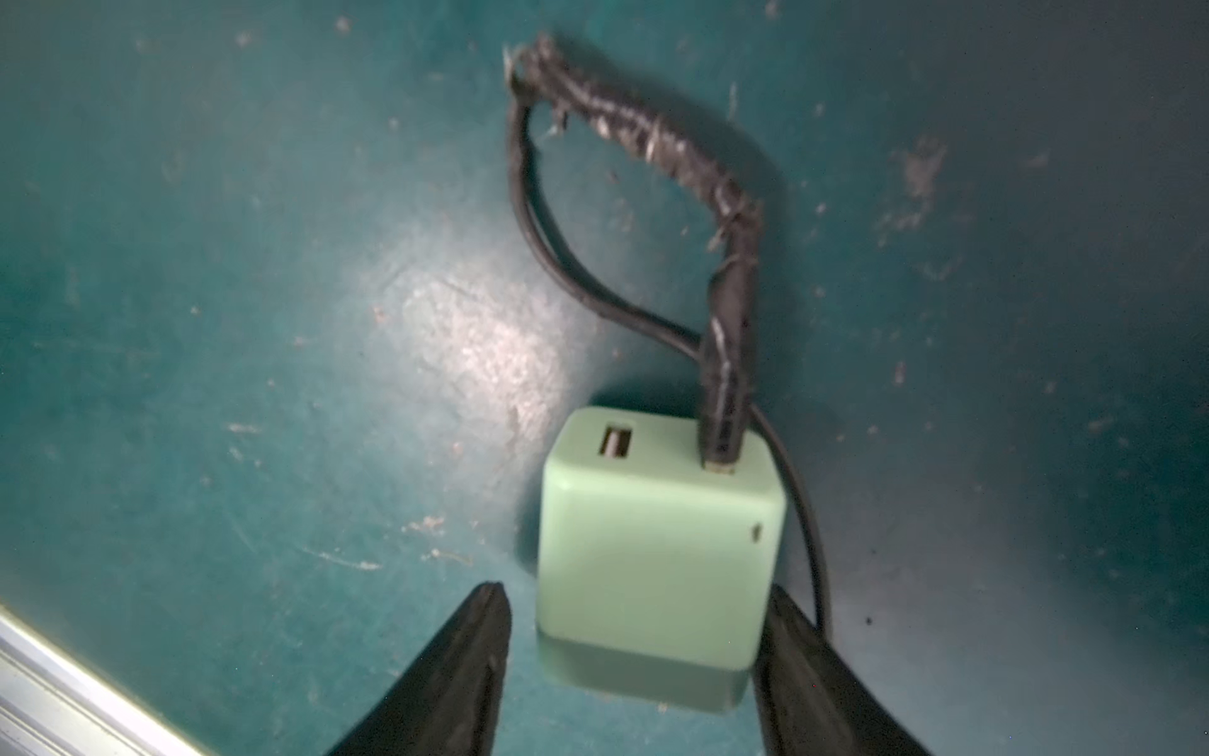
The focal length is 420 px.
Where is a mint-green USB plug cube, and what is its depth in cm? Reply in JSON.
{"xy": [661, 537], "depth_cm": 7.0}
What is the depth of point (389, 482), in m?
0.105
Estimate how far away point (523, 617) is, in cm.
11.1
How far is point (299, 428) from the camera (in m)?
0.103
